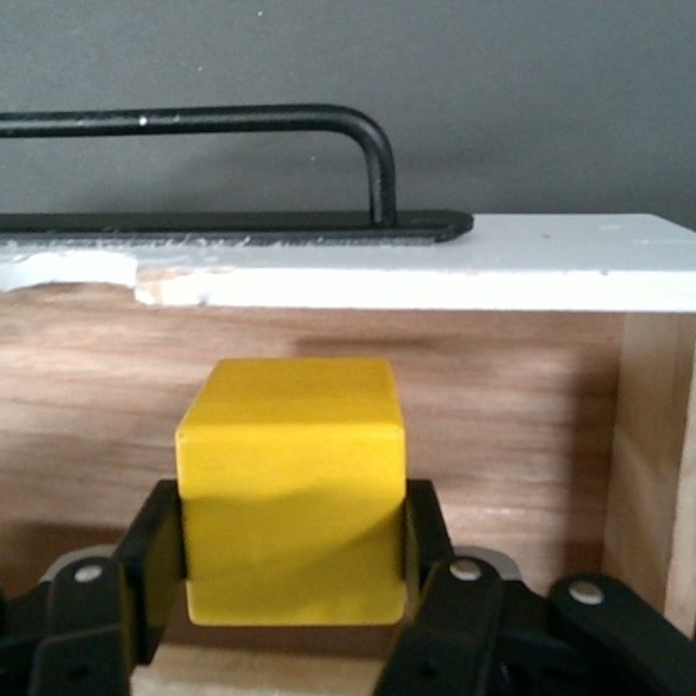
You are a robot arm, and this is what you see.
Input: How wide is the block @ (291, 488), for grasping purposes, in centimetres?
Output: 4.9
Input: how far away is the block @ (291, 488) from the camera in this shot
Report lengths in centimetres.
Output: 14.4
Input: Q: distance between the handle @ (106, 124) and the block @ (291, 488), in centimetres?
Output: 10.2
